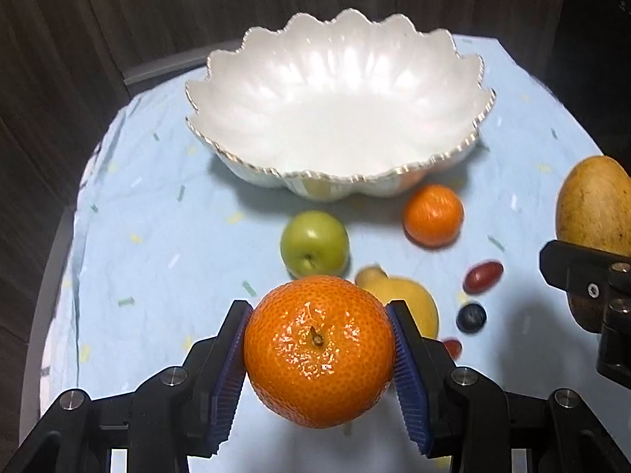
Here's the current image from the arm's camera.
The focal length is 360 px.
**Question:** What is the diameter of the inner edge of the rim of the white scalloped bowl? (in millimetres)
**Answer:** 269

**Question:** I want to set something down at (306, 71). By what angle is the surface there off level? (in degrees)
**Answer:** 35

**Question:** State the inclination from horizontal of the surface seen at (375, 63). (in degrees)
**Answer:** 42

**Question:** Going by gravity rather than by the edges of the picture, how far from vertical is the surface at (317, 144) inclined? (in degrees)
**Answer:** 90

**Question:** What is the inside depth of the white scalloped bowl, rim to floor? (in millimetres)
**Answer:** 60

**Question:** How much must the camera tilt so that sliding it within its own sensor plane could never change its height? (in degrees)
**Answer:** 35

